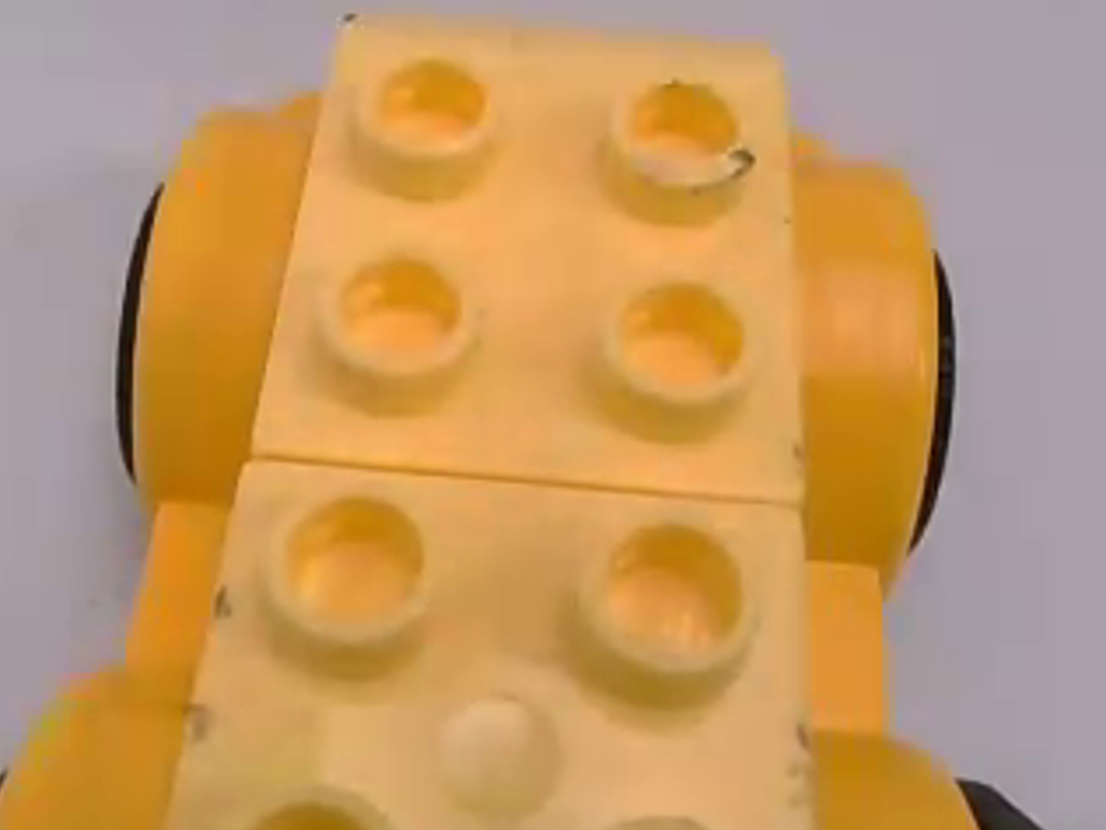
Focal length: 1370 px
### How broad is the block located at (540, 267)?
1.2 in.

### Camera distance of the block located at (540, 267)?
3.3 in.

